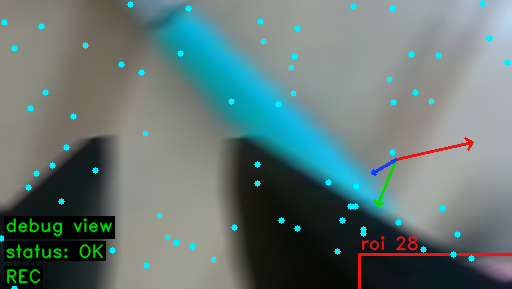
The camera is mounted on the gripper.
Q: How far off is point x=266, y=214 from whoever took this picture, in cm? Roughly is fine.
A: It's roughly 9 cm from the lens.
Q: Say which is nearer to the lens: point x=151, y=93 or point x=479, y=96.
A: Point x=151, y=93 is closer to the camera.
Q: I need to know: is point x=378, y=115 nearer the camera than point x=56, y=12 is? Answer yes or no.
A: No.
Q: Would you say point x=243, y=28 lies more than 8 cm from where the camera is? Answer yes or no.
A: Yes.
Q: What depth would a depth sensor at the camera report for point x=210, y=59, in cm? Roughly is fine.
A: Depth: 16 cm.
